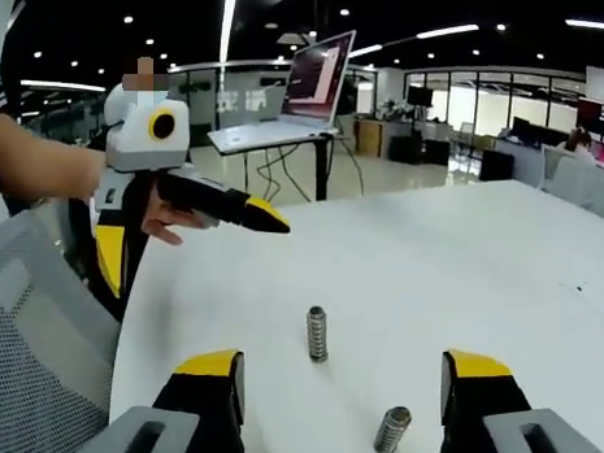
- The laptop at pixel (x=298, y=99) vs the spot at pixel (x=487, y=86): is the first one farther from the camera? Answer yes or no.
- no
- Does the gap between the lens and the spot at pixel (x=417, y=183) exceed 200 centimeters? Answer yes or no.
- yes
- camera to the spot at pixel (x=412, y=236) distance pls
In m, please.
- 0.442 meters
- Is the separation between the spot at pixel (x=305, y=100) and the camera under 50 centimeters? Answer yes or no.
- no
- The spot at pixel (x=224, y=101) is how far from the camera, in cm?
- 486.6 centimeters
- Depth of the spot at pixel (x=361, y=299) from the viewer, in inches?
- 11.9 inches
